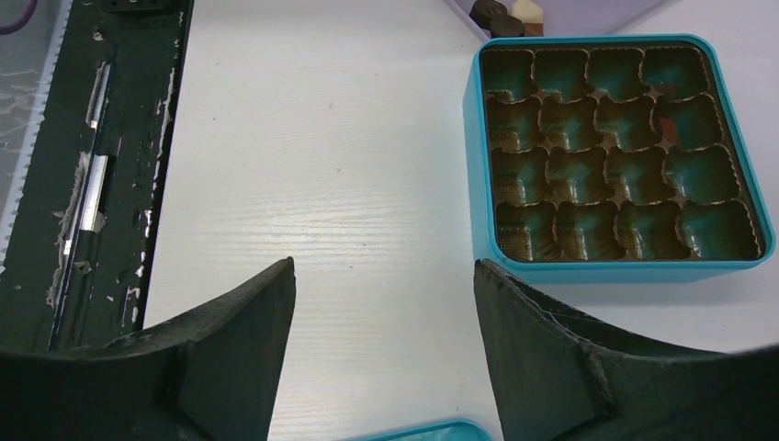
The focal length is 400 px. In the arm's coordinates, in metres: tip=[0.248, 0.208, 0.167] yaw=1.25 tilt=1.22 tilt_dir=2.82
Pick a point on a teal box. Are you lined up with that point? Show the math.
Teal box: pixel (582, 98)
Going straight down, the gripper lands at: (386, 312)
Gap right in the picture ≈ 0.150 m
Gap up in the picture ≈ 0.154 m
Picture right, in the arm's axes = (cos(yaw), sin(yaw)) = (cos(1.25), sin(1.25)) = (0.315, 0.949)
Picture up, in the arm's axes = (-sin(yaw), cos(yaw)) = (-0.949, 0.315)
Move = gap right × picture right + gap up × picture up = 0.150 × (0.315, 0.949) + 0.154 × (-0.949, 0.315) = (-0.099, 0.191) m
Goal = tip + move = (0.248, 0.208) + (-0.099, 0.191) = (0.149, 0.399) m
Distance to move = √((-0.099)² + 0.191²) = 0.215 m
Lined up (within 0.02 m)? 0.215 ≥ 0.02, so no
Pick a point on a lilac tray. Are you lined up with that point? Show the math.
Lilac tray: pixel (574, 17)
Going straight down, the gripper lands at: (386, 312)
Gap right in the picture ≈ 0.181 m
Gap up in the picture ≈ 0.276 m
Picture right, in the arm's axes = (cos(yaw), sin(yaw)) = (cos(1.25), sin(1.25)) = (0.315, 0.949)
Picture up, in the arm's axes = (-sin(yaw), cos(yaw)) = (-0.949, 0.315)
Move = gap right × picture right + gap up × picture up = 0.181 × (0.315, 0.949) + 0.276 × (-0.949, 0.315) = (-0.205, 0.259) m
Goal = tip + move = (0.248, 0.208) + (-0.205, 0.259) = (0.043, 0.467) m
Distance to move = √((-0.205)² + 0.259²) = 0.330 m
Lined up (within 0.02 m)? 0.330 ≥ 0.02, so no
